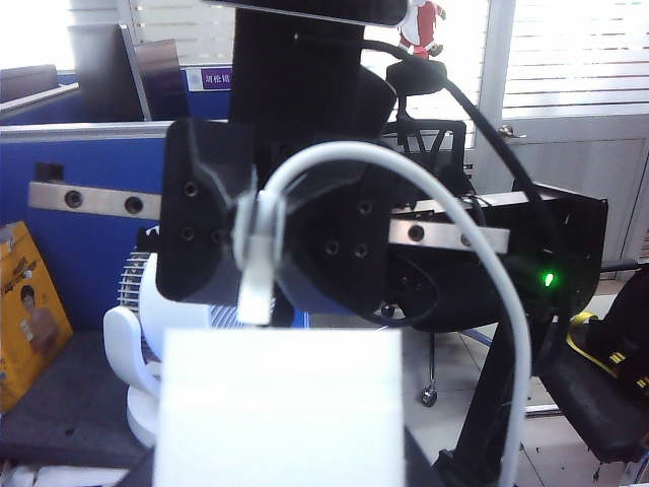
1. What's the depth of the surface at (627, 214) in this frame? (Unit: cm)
225
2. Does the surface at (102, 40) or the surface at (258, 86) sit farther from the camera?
surface at (102, 40)
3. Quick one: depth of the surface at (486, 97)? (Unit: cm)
198
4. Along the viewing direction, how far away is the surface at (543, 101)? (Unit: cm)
200
